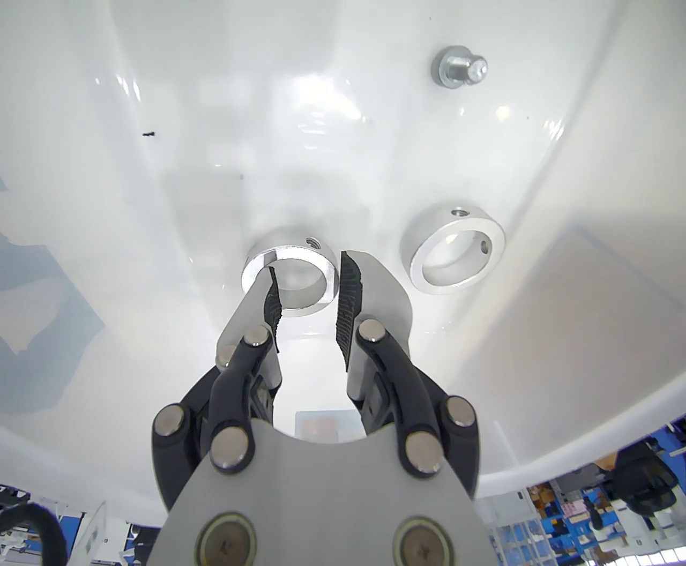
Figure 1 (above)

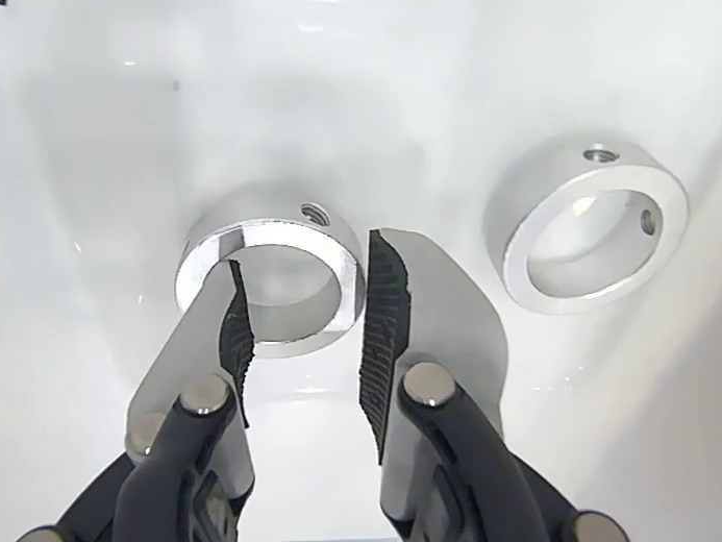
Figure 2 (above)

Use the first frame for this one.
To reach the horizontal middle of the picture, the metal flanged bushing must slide left.
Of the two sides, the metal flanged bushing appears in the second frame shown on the right.
